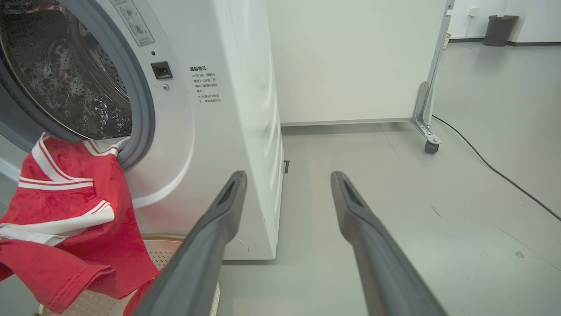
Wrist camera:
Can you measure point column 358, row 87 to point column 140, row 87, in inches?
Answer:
Straight line: 31.0 in.
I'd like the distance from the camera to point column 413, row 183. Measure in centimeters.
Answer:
70.7 cm, roughly.
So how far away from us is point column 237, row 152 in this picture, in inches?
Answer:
Close to 12.8 in.
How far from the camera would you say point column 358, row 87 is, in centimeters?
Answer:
Around 84.9 cm.
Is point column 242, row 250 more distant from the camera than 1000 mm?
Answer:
No.
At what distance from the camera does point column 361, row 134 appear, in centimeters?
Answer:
Roughly 100.8 cm.
